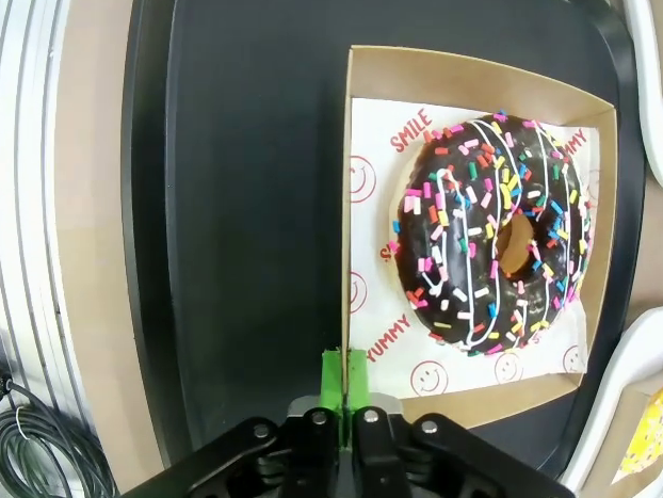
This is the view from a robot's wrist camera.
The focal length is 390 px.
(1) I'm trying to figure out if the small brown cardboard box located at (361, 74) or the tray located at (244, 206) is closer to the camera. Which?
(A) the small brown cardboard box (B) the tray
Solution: A
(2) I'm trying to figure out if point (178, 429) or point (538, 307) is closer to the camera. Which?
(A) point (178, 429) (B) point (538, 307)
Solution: B
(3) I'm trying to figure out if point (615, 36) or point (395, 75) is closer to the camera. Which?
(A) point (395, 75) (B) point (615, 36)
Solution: A
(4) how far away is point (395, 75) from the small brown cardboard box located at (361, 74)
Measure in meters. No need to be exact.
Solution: 0.01 metres
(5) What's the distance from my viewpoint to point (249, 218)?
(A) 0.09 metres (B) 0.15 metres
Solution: B
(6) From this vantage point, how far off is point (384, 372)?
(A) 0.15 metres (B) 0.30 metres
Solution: A
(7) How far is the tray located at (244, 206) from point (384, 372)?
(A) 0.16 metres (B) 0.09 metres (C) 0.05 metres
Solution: B
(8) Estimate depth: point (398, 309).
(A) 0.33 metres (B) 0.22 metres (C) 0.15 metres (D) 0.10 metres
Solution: C
